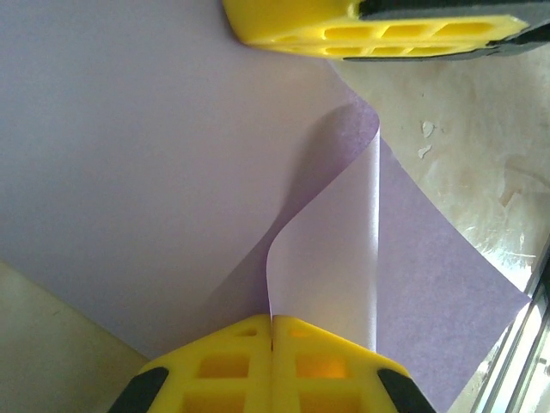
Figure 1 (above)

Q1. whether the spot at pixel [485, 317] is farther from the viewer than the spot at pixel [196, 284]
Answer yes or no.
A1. Yes.

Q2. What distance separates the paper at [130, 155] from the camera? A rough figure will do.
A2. About 7 cm.

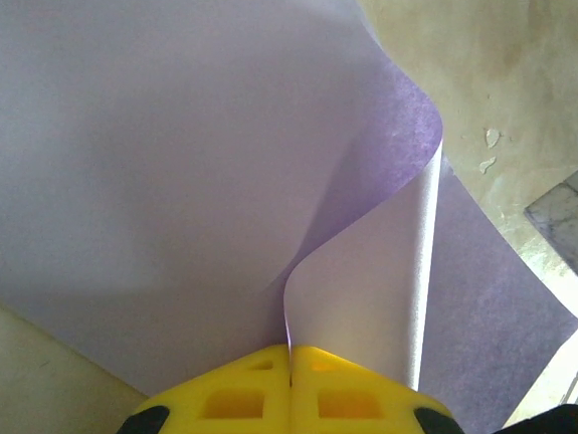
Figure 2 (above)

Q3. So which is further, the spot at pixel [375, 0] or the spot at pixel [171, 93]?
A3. The spot at pixel [375, 0].

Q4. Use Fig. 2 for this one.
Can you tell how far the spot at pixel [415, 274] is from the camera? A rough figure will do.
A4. About 12 cm.

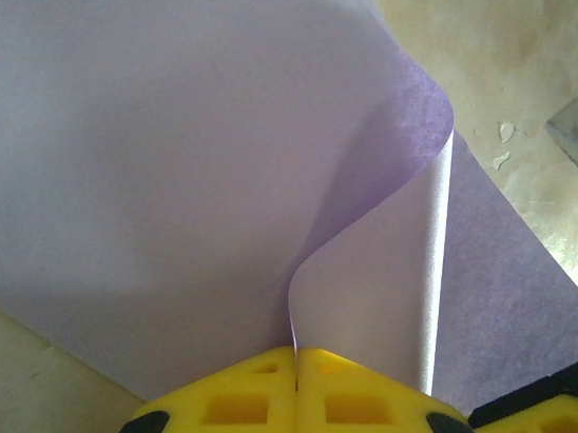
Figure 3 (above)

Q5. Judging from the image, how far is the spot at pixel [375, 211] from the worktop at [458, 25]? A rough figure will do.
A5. About 6 cm.

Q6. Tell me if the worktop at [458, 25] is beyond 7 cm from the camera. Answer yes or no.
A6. Yes.

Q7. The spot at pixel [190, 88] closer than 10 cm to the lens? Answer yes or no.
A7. Yes.

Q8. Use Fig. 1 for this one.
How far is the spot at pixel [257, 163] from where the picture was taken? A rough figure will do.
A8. About 9 cm.

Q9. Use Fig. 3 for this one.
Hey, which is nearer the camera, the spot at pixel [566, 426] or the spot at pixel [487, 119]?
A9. The spot at pixel [566, 426].

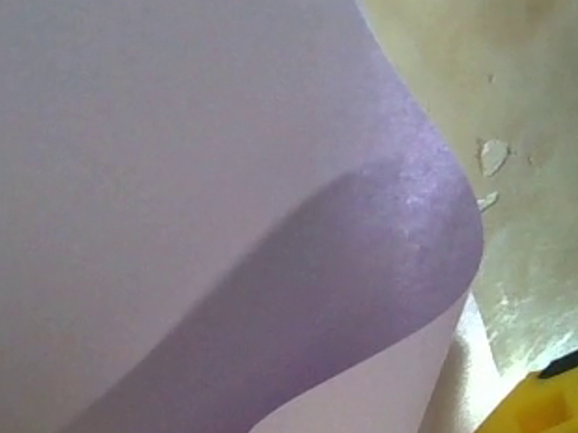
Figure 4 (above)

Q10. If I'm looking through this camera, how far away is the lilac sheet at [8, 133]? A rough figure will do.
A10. About 8 cm.

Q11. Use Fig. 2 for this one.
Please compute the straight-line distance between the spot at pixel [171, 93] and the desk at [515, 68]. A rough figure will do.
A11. About 13 cm.

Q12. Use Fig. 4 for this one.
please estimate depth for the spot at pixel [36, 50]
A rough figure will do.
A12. About 8 cm.

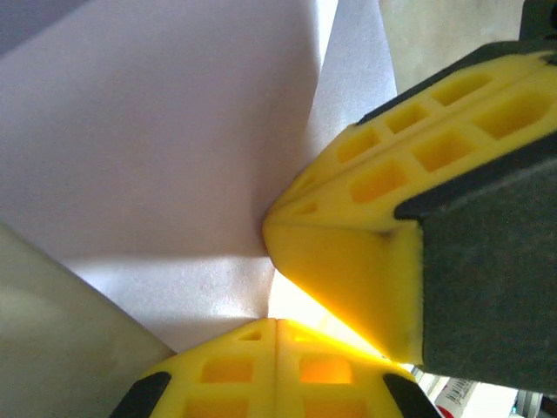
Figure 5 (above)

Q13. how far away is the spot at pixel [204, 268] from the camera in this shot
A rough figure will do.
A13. About 7 cm.

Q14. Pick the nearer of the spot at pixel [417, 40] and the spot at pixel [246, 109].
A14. The spot at pixel [246, 109].

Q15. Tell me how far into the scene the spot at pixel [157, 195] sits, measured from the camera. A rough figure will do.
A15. About 6 cm.

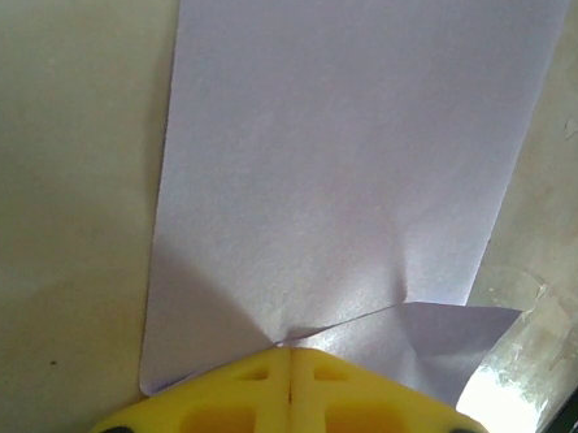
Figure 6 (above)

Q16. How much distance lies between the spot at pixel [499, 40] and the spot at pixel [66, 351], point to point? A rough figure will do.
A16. About 10 cm.

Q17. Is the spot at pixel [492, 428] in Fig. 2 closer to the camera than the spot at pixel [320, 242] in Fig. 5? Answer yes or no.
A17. No.

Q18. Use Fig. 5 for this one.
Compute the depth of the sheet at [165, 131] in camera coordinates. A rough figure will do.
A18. About 6 cm.

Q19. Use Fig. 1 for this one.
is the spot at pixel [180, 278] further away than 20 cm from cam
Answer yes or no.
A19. No.

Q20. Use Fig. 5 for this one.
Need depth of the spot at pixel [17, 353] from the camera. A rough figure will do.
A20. About 5 cm.

